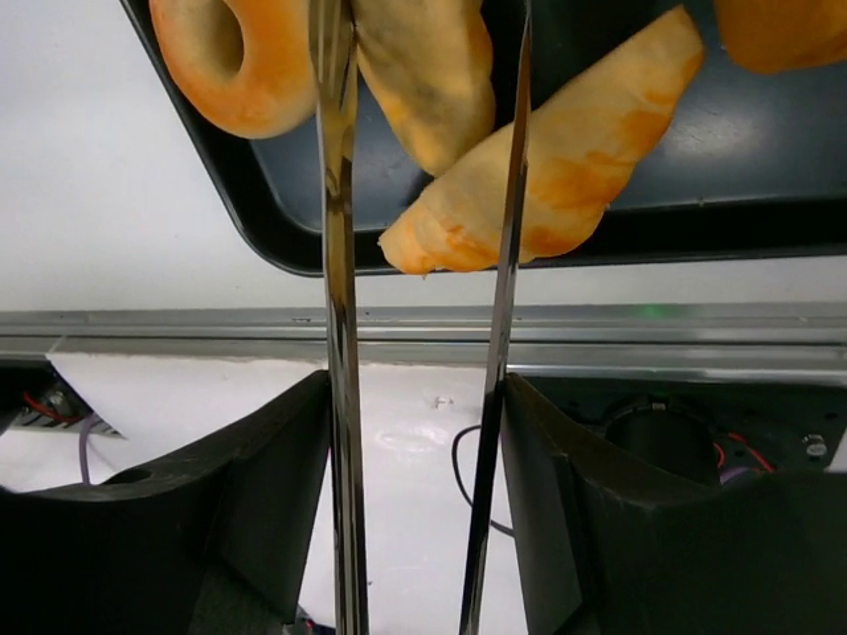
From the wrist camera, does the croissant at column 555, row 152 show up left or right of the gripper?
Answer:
The answer is right.
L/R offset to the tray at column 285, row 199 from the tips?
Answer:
8.0 cm to the left to line up with the tray at column 285, row 199.
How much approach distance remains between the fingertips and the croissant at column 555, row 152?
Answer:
Looks like 7.0 cm.
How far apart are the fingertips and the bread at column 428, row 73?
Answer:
approx 11.5 cm
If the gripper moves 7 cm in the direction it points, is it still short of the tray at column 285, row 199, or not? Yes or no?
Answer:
yes
